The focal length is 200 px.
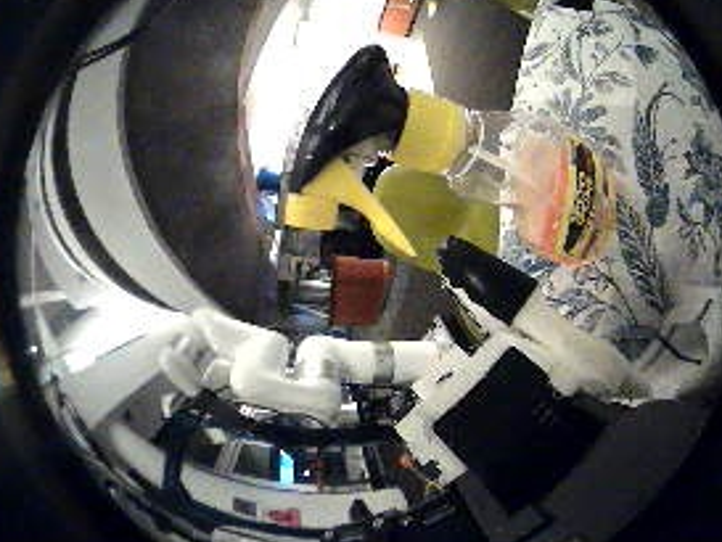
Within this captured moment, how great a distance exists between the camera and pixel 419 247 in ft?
2.839

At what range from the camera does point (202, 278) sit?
7.070 ft

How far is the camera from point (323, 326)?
5471 millimetres

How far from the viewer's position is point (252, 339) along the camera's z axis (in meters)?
0.367

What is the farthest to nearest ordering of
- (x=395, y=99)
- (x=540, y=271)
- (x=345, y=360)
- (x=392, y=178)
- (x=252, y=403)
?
(x=392, y=178), (x=345, y=360), (x=252, y=403), (x=540, y=271), (x=395, y=99)

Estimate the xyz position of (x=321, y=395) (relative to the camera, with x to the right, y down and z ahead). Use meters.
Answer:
(-0.070, 0.209, 0.308)

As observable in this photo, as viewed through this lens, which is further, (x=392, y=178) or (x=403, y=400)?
(x=392, y=178)

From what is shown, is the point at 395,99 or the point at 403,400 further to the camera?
the point at 403,400

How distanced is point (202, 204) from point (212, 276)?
3.140 ft

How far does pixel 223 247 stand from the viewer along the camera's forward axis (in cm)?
248.4

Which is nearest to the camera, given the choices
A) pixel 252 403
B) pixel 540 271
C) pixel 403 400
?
pixel 540 271

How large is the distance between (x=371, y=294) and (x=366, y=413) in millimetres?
2634

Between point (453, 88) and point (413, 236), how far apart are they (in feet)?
6.684

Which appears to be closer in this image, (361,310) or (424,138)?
(424,138)

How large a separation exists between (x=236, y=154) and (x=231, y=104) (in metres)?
0.681

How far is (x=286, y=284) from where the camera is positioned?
525.6 centimetres

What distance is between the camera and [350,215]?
3.770 m

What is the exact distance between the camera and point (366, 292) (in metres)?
3.123

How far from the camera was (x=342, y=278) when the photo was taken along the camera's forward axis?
2.964 meters

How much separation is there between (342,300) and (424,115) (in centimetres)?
310.4

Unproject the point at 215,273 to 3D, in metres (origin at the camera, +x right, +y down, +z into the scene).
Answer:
(-1.982, 0.073, 2.415)

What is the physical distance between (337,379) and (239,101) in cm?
301.5

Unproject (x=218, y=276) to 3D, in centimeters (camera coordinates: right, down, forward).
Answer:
(-198.6, 10.9, 248.0)
